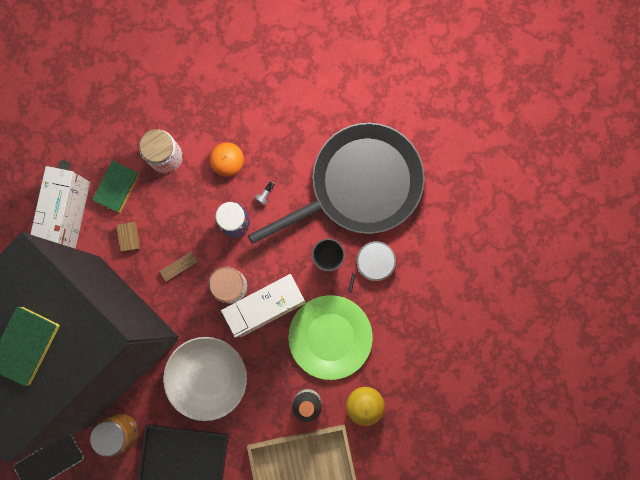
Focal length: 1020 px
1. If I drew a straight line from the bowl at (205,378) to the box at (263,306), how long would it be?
29 cm
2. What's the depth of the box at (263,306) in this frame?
201 cm
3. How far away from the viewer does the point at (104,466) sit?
219 cm
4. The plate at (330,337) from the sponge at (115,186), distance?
57 cm
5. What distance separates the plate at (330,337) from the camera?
221 cm
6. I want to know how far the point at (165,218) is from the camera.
224 cm
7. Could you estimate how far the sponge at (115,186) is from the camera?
221 cm
